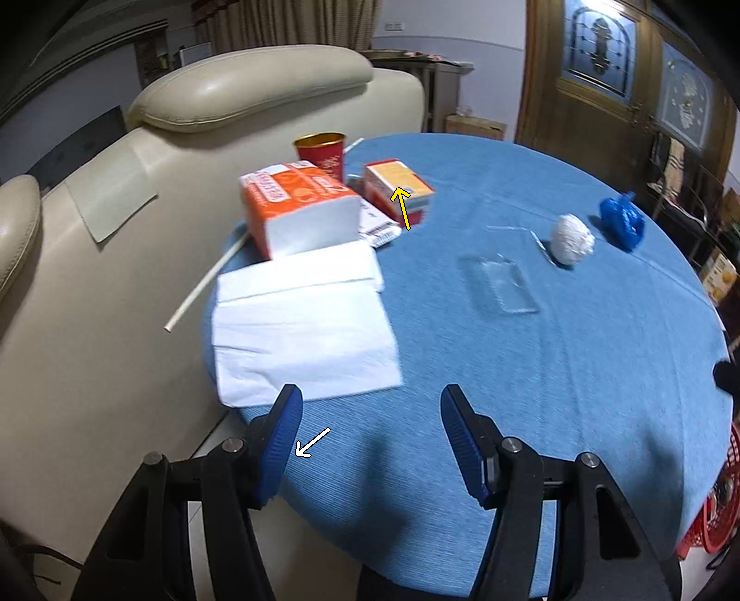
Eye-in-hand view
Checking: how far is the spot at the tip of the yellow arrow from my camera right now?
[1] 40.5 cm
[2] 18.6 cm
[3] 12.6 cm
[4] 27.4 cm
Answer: 4
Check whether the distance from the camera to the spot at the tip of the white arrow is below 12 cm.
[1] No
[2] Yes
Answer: 1
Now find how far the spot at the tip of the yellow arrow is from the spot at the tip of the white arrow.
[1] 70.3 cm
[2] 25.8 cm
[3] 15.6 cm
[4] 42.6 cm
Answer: 2
